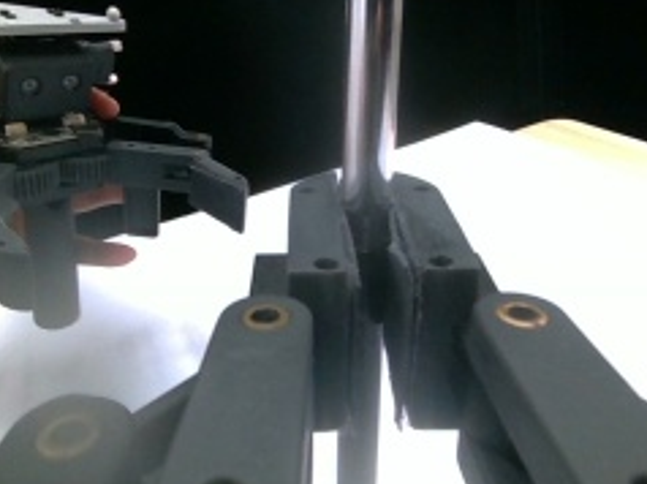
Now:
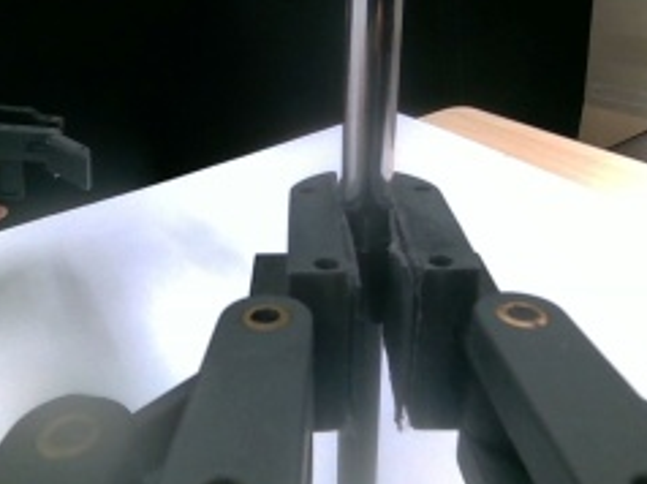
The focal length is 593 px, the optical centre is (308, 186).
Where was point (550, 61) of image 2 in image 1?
[643, 66]
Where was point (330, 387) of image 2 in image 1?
on the gripper
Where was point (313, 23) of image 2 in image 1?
hidden
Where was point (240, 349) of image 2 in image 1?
on the gripper
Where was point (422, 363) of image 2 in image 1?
on the gripper
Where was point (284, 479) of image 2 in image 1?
on the gripper
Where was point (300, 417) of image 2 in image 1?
on the gripper
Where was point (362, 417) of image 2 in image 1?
on the gripper
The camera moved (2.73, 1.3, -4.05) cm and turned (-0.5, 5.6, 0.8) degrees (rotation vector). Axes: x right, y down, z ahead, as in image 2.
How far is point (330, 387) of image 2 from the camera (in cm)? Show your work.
In image 1: it moves with the camera, so can't triangulate
Depth by eye ~ 8.0 cm
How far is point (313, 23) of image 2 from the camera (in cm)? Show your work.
In image 1: hidden, so can't triangulate
Depth by eye ~ 146.1 cm
